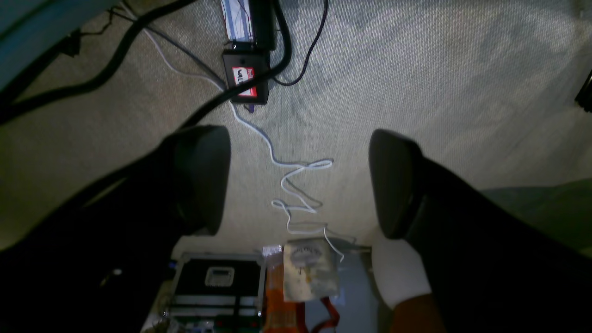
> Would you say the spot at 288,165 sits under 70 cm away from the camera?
no
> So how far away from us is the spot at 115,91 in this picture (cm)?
From where the picture was taken, the spot at 115,91 is about 72.4 cm away.
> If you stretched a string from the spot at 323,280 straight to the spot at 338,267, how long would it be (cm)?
The 3D distance between the spot at 323,280 and the spot at 338,267 comes to 18.9 cm.
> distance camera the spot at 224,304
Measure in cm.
The distance between the lens and the spot at 224,304 is 141.6 cm.
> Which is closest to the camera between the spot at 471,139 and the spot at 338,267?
Looking at the spot at 471,139 and the spot at 338,267, the camera sits closer to the spot at 471,139.
